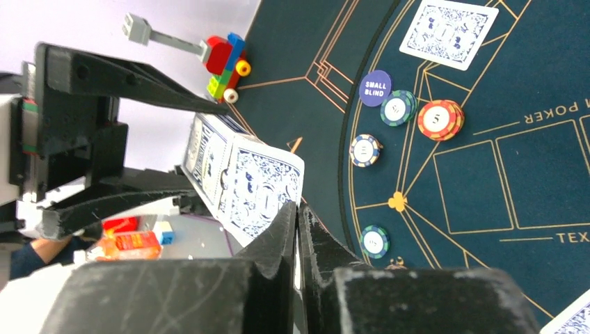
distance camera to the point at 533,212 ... 0.27 meters.
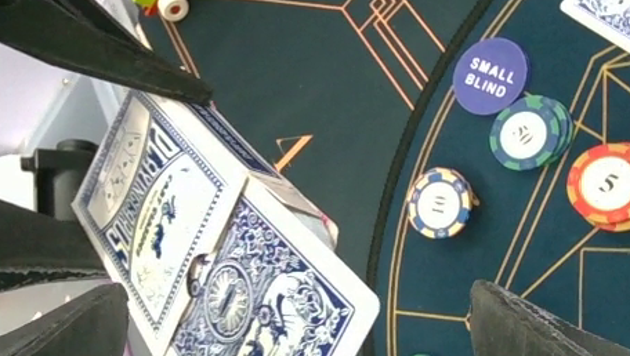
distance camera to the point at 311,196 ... 0.46 meters.
